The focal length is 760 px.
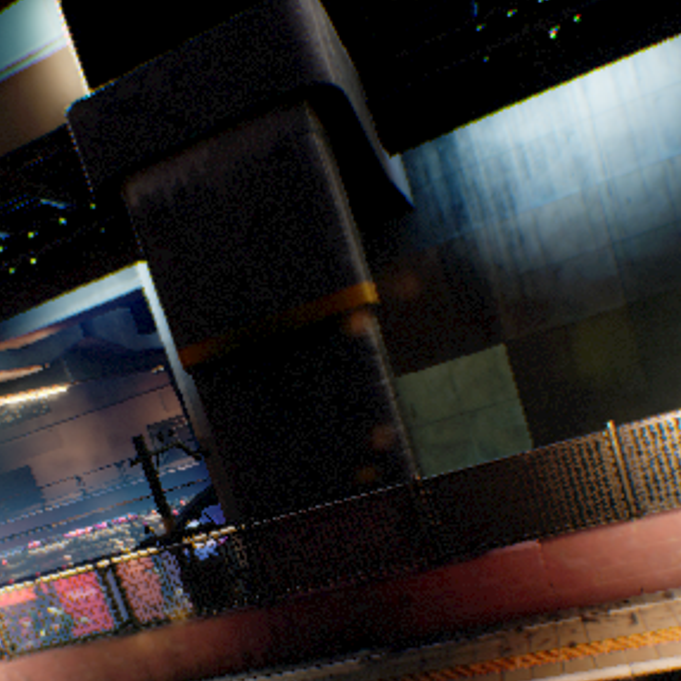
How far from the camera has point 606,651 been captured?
8.67 meters

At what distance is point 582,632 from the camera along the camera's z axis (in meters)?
9.32

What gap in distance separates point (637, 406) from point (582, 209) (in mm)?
5145

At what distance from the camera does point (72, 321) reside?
24.4m

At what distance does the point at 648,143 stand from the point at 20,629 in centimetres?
3605

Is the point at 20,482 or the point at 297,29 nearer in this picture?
the point at 297,29

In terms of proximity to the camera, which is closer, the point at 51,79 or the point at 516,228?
the point at 51,79

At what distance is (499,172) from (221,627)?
1421 centimetres

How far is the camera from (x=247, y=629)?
10.9 metres

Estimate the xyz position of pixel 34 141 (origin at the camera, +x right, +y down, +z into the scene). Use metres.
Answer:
(-5.38, -3.37, 13.61)

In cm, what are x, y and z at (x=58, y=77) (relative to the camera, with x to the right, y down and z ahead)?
(-484, -432, 1347)

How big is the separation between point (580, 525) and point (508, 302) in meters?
11.5

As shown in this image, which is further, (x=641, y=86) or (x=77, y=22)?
(x=641, y=86)

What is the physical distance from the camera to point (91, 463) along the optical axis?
194 feet

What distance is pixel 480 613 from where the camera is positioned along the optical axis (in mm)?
10243

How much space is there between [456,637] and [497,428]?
11.4m

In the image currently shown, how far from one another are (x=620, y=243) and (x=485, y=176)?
146 inches

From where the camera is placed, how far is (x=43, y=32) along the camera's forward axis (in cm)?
1344

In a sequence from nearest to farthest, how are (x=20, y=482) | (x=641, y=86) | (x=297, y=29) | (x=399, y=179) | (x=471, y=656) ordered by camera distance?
1. (x=471, y=656)
2. (x=297, y=29)
3. (x=399, y=179)
4. (x=641, y=86)
5. (x=20, y=482)

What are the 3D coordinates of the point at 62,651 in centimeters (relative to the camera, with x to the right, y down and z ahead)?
(-462, 514, 1150)

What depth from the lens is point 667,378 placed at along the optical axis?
66.8ft

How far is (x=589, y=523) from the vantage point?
32.5 feet

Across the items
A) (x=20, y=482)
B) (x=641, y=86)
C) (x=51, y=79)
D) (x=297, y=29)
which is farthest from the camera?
(x=20, y=482)
